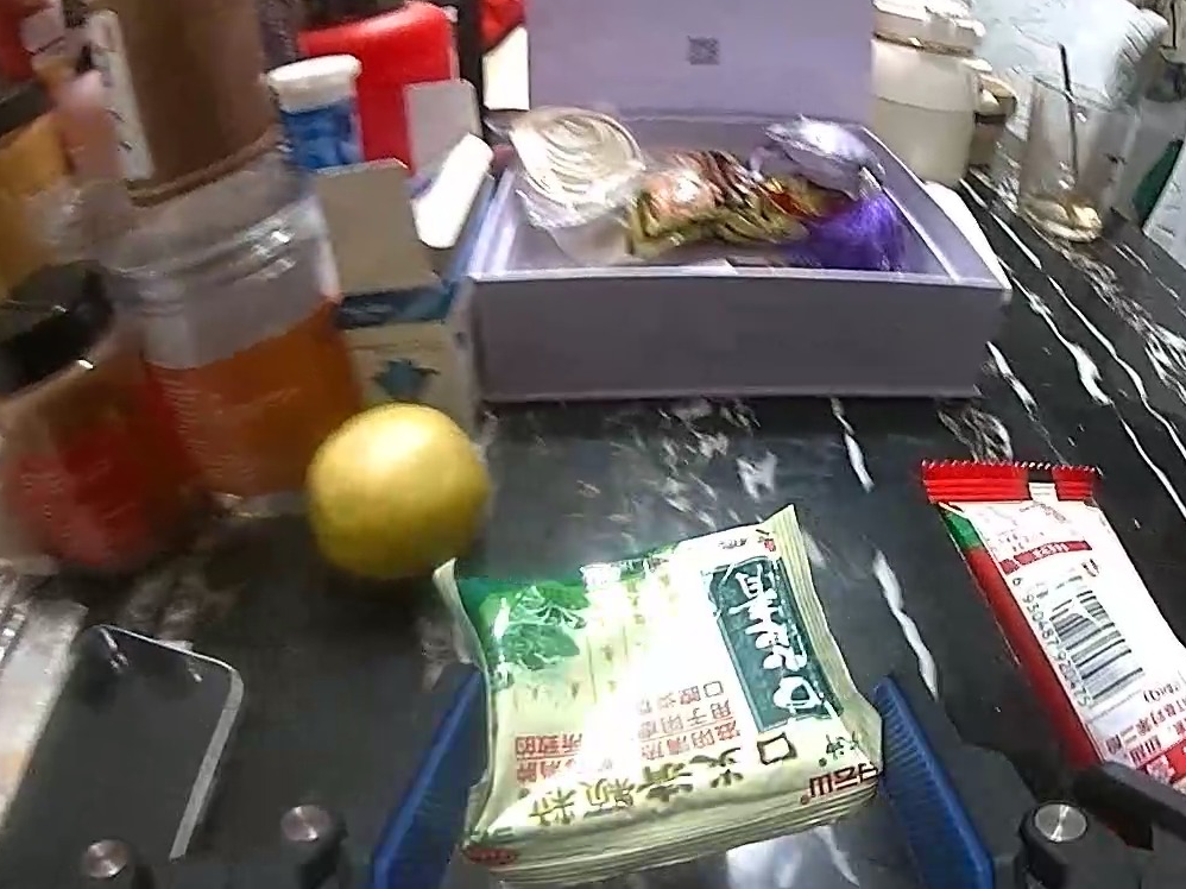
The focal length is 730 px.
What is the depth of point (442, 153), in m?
0.30
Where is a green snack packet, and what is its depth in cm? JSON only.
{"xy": [675, 706], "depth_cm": 11.3}
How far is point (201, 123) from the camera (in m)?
0.17
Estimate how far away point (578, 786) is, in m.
0.10
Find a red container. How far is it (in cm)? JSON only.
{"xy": [404, 46], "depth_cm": 26.9}
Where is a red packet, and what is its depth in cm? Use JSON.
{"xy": [1124, 695], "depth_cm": 12.4}
